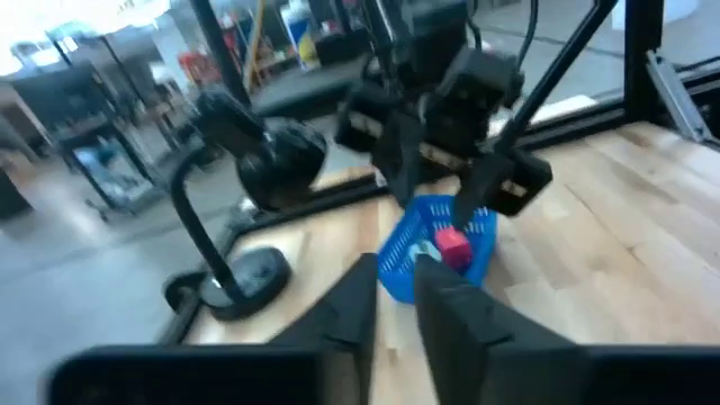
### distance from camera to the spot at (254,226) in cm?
67.3

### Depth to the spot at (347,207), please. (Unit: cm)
63.5

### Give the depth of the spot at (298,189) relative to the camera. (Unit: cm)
43.8

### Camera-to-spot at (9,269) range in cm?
300.2

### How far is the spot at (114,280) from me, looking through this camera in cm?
237.6

